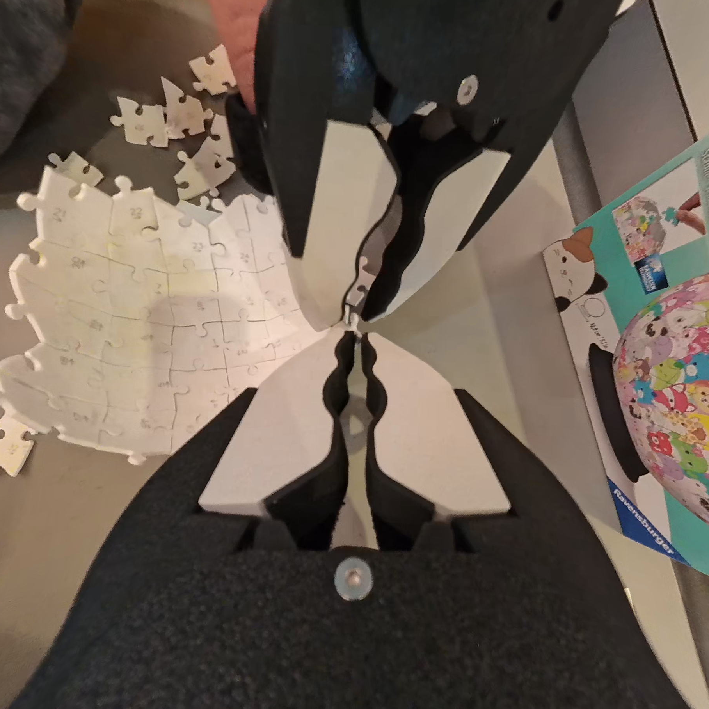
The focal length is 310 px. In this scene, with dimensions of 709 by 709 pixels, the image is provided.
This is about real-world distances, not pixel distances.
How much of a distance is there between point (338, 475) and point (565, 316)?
201 mm

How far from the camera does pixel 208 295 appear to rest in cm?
17.4

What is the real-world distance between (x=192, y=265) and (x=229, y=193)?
0.221 feet

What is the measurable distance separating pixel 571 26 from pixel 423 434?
107 mm

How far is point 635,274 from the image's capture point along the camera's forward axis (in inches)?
6.23

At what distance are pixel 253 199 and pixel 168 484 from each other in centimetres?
14.1

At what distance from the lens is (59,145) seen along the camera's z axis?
0.20 meters

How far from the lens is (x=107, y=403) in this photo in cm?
13.2

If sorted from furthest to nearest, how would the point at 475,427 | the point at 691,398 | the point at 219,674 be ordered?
the point at 691,398, the point at 475,427, the point at 219,674

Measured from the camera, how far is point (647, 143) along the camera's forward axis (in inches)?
9.38

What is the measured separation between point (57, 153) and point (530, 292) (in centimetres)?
31.3

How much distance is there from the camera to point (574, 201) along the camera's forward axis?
0.23 metres

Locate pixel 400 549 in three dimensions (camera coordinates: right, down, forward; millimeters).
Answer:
(27, 114, 180)

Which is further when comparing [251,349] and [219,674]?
[251,349]

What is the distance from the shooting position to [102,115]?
0.20 metres

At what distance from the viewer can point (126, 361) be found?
148mm

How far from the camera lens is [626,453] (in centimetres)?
18.1

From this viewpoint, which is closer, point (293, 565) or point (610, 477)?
point (293, 565)

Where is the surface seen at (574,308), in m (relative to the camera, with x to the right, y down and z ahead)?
(0.140, -0.028, 0.199)

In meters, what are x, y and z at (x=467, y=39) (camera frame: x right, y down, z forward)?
(0.025, -0.070, 0.071)

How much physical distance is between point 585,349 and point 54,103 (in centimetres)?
36.6

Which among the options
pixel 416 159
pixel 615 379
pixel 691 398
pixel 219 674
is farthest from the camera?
pixel 615 379
